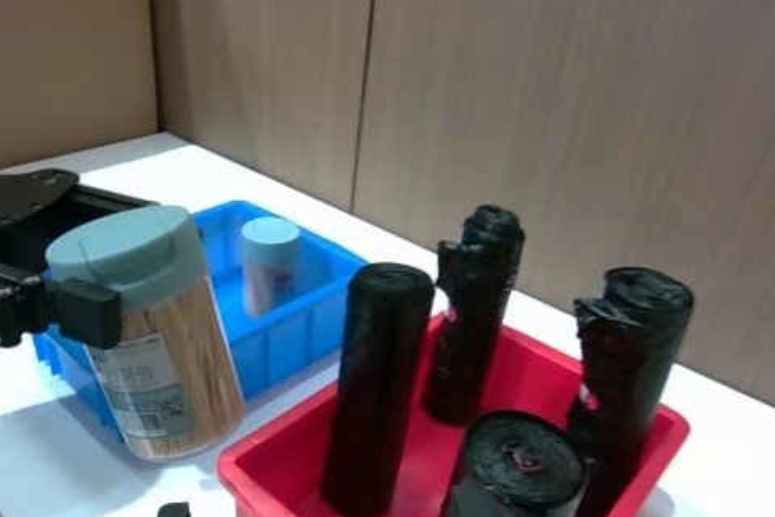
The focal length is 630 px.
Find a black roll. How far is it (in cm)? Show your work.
Pixel: (390, 294)
Edge pixels: (339, 384), (411, 397)
Size in pixels = √((411 − 339)² + (397 − 384)²) = 73 px
Physical size ≈ 3.9 cm
Depth = focal length × physical size ÷ size in pixels = 630 × 3.9 ÷ 73 = 33.7 cm
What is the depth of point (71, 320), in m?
0.191
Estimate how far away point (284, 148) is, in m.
0.808
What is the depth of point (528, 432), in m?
0.234
